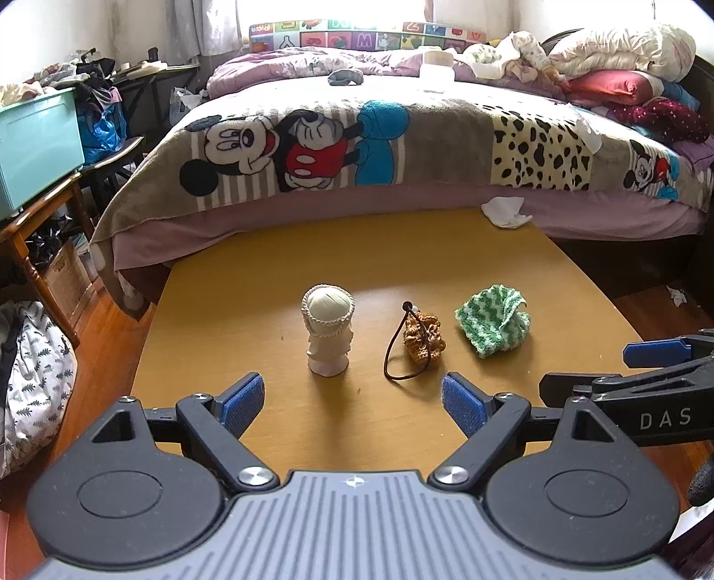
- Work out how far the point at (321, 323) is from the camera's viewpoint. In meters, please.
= 0.259
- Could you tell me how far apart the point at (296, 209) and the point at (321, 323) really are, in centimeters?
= 32.1
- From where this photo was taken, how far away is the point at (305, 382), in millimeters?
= 308
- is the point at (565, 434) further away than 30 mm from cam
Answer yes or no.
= yes
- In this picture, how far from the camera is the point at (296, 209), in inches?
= 20.8
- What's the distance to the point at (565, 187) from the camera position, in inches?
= 23.0
